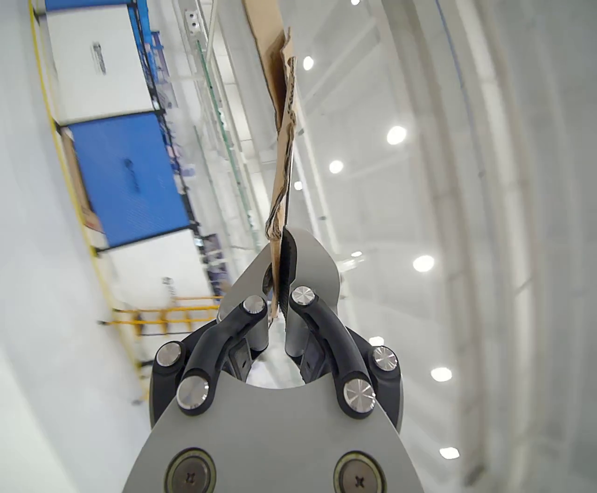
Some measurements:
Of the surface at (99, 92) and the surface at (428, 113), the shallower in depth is the surface at (99, 92).
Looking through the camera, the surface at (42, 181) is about 6 feet away.
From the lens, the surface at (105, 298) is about 7 feet away.
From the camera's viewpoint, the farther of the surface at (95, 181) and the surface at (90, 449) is the surface at (95, 181).
